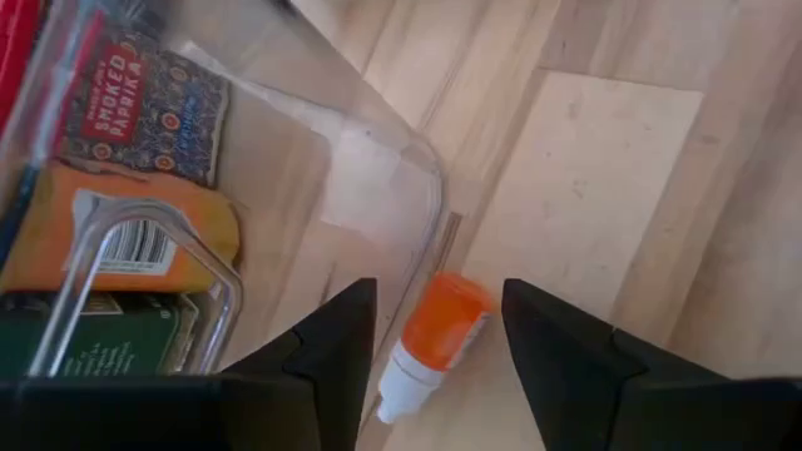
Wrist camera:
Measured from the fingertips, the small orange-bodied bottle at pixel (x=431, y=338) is 1.4 centimeters away.
